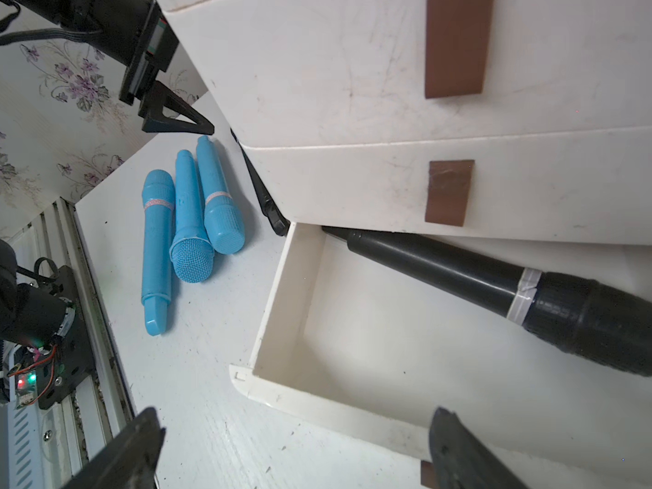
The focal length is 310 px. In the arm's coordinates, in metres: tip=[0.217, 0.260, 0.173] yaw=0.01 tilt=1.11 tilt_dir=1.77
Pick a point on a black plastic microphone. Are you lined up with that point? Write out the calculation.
Black plastic microphone: pixel (600, 323)
Going straight down, the gripper lands at: (372, 460)
Error right in the image ≈ 0.142 m
Error up in the image ≈ 0.057 m
Image right, in the arm's axes = (cos(yaw), sin(yaw)) = (cos(0.01), sin(0.01)) = (1.000, 0.010)
Image up, in the arm's axes = (-sin(yaw), cos(yaw)) = (-0.010, 1.000)
Move = error right * image right + error up * image up = 0.142 * (1.000, 0.010) + 0.057 * (-0.010, 1.000) = (0.141, 0.058) m
Target = tip + move = (0.217, 0.260) + (0.141, 0.058) = (0.358, 0.318) m
Length of the move = sqrt(0.141^2 + 0.058^2) = 0.152 m
Lined up (within 0.02 m)? 0.152 >= 0.02, so no
